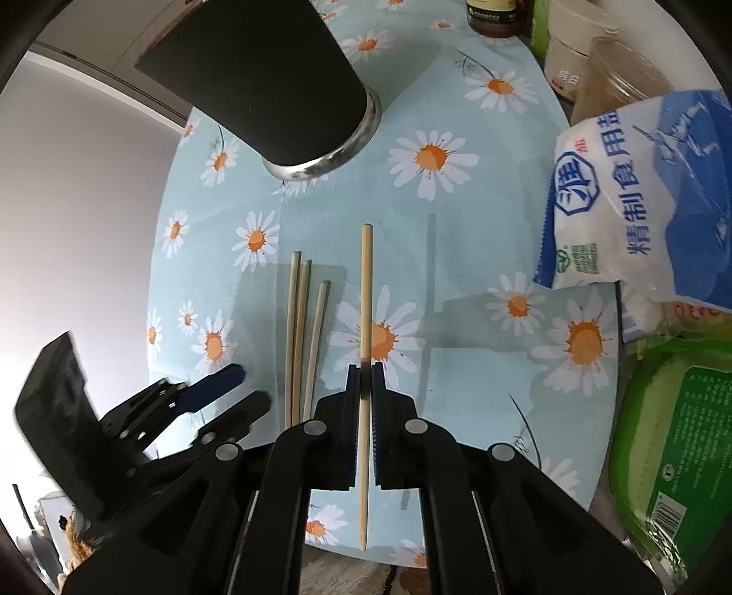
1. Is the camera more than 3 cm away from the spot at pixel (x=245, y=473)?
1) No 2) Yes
2
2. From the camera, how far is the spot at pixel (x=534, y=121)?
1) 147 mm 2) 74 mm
1
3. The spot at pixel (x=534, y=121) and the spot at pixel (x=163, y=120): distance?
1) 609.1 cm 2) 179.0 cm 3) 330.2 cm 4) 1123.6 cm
2
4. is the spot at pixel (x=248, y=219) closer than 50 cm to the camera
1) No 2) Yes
2
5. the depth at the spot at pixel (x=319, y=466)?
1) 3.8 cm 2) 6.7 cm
2
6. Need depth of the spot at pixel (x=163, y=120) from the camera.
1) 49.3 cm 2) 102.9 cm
2
